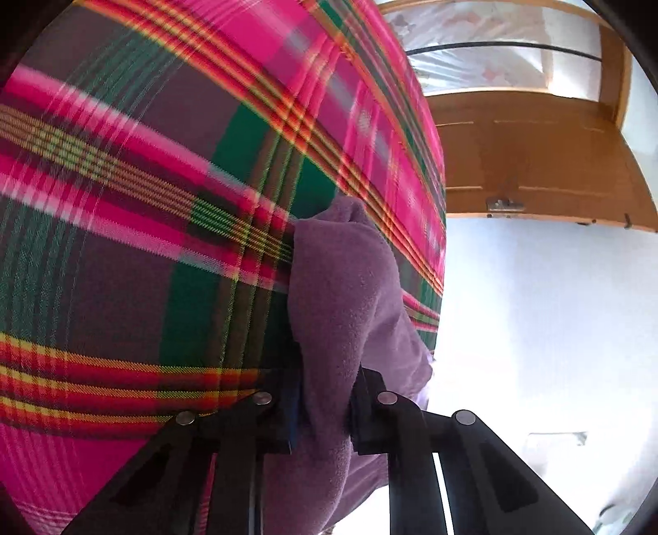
> How far is pixel (151, 264) from where the picture was taken in cm? Answer in JSON.
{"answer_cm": 6.7}
> Pixel (370, 295) and pixel (206, 275): which one is nearer to the camera? Answer in JSON.
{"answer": "pixel (206, 275)"}
> How far off is pixel (225, 150) from whoever took this picture in cm? Answer in JSON.
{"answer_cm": 8.6}
> Can you tell if pixel (216, 110) is more than 20 cm away from the camera? Answer in JSON.
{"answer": false}
> I want to know how far pixel (327, 131) is from the camera. [cm] Answer in JSON.
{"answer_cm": 14.1}
> How far is pixel (525, 286) from where the picture was taken in cm? Answer in JSON.
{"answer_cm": 99.2}
